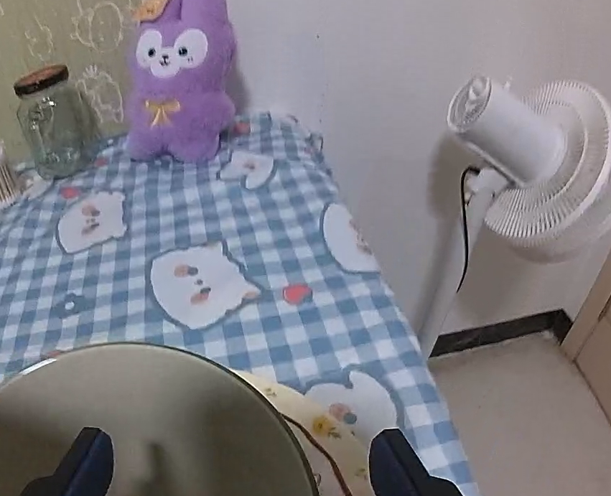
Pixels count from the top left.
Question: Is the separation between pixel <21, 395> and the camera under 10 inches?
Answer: Yes.

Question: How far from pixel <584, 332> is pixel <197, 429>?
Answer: Roughly 52.1 inches.

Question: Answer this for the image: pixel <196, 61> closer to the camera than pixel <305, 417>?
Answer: No.

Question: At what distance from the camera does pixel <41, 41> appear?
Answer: Roughly 18.7 inches.

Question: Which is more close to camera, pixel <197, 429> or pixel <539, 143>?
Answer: Pixel <197, 429>.

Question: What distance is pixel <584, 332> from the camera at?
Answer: Roughly 43.8 inches.

